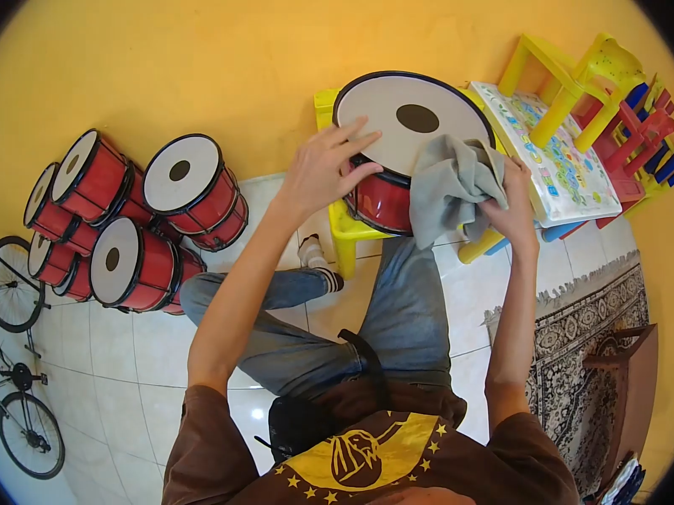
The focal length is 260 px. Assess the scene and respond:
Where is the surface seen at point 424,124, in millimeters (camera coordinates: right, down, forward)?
(137, -200, 355)

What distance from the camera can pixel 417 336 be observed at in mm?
474

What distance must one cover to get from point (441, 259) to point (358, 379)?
2.037 feet

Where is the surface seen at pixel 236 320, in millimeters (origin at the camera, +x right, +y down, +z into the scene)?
(-121, 82, 288)

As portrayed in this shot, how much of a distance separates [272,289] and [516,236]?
554mm

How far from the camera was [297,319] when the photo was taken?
2.693ft

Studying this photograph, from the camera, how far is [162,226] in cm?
78.6

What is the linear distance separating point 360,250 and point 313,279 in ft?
0.700

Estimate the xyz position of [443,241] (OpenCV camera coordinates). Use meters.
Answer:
(0.380, -0.041, 0.871)

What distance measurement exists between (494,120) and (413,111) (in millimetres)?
418

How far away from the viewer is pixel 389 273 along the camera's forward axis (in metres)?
0.612

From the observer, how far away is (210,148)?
24.38 inches

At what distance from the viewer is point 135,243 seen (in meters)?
0.517

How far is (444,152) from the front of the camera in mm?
306

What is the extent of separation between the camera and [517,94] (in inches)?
22.81

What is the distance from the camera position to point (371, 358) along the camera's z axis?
43.9 cm
